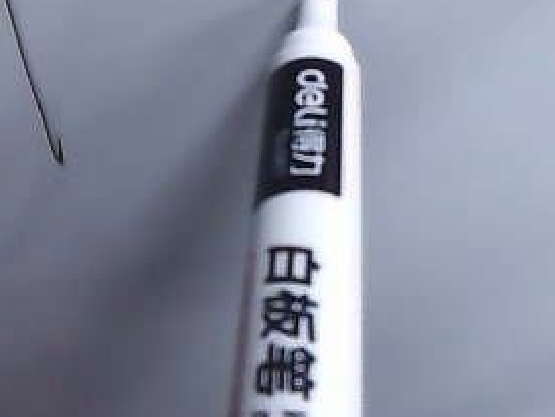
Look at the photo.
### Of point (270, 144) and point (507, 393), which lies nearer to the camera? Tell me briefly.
Between point (270, 144) and point (507, 393), the one that comes first in depth is point (270, 144).

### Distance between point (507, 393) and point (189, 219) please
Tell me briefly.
The segment joining point (507, 393) and point (189, 219) has a length of 8.6 cm.

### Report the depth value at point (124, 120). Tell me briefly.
From the lens, point (124, 120) is about 20.9 cm away.

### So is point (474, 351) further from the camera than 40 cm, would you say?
No.

